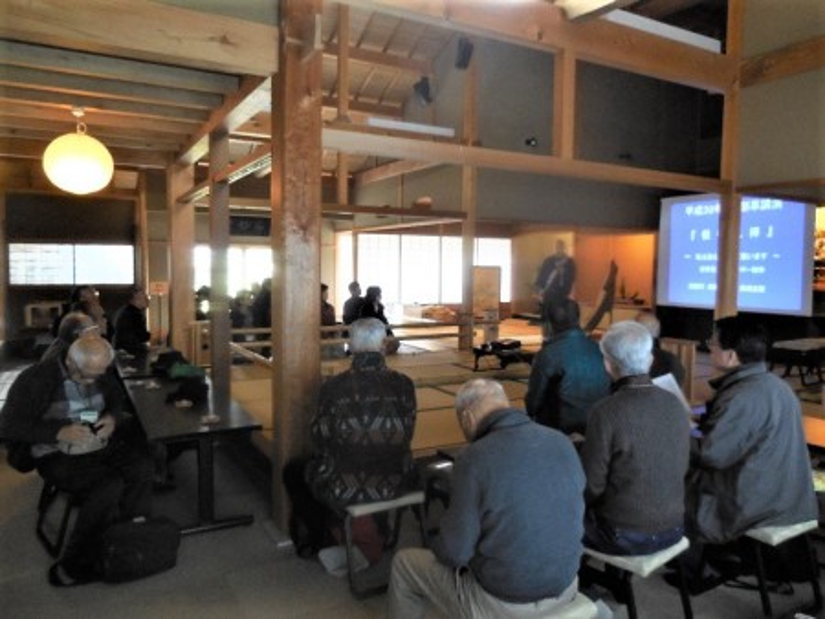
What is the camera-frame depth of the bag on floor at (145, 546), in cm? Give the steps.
Edge pixels: (101, 550), (179, 550)
True size across the line of sight ~ 31.8 cm
Apparent size = 179 - 101 = 78 px
Focal length ~ 600 px
Distance from the camera = focal length * true size / apparent size = 600 * 31.8 / 78 = 244.6 cm
